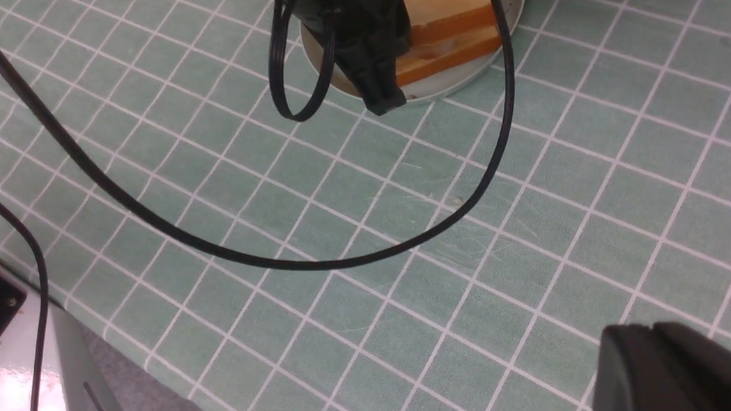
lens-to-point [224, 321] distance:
0.480m.
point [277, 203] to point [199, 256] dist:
0.075m.
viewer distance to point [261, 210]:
0.507m.
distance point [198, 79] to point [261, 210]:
0.154m.
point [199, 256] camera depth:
0.508m.
